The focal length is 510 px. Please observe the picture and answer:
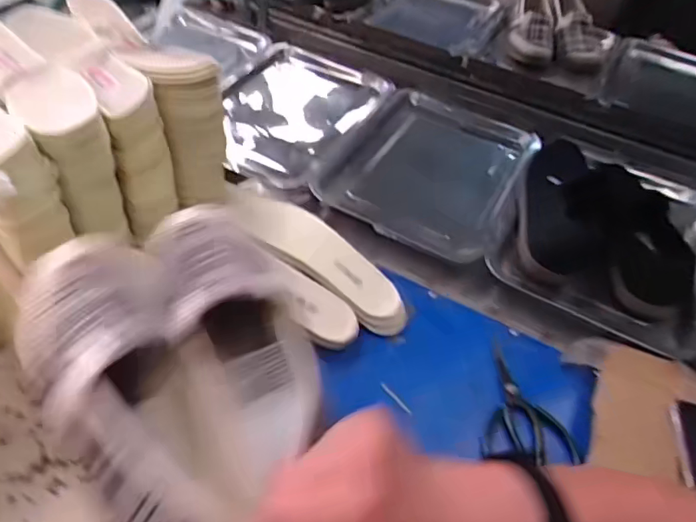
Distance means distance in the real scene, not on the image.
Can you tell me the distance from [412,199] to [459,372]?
275 millimetres

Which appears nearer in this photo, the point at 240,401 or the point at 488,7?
the point at 240,401

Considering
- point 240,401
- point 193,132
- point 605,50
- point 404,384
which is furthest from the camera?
point 605,50

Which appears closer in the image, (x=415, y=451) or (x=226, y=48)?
(x=415, y=451)

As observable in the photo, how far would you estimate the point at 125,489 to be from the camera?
0.809 ft

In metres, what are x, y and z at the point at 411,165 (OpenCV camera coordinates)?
(0.105, -0.158, 0.855)

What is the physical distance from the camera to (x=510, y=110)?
1042 mm

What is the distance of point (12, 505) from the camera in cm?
42.9

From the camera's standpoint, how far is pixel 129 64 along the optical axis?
57.2 centimetres

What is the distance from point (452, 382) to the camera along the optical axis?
0.67 m

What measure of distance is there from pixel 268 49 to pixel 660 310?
32.05 inches

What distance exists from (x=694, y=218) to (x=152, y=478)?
873mm

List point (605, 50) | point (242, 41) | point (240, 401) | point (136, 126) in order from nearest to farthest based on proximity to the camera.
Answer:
point (240, 401) → point (136, 126) → point (242, 41) → point (605, 50)

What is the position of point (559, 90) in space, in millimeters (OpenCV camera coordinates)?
(431, -348, 1064)

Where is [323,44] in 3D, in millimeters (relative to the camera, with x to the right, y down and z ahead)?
(-55, -477, 1131)

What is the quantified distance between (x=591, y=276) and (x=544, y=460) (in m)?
0.27

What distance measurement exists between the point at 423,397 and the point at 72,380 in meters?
0.51

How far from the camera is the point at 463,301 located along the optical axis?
2.295ft

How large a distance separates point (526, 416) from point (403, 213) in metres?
0.34

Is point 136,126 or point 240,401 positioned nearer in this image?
point 240,401

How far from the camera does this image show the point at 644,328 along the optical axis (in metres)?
0.66

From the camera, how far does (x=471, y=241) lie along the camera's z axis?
0.72m

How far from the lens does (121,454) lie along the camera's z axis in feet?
0.82
